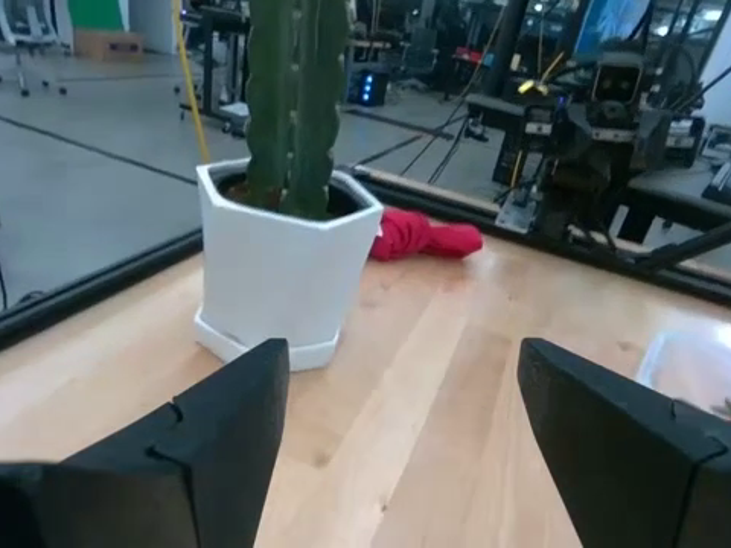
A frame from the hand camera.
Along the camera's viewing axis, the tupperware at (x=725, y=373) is 388 mm out.
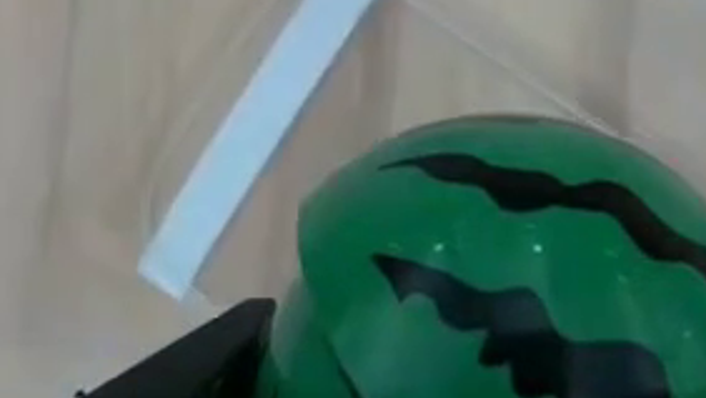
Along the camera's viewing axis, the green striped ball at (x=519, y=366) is 69 mm out.
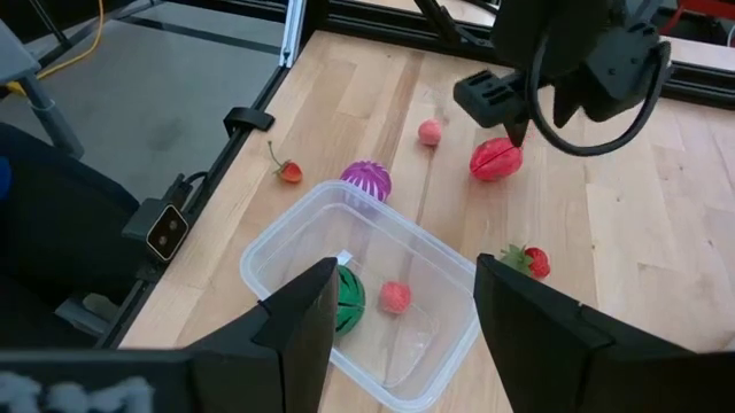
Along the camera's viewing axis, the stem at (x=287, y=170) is 410 mm out.
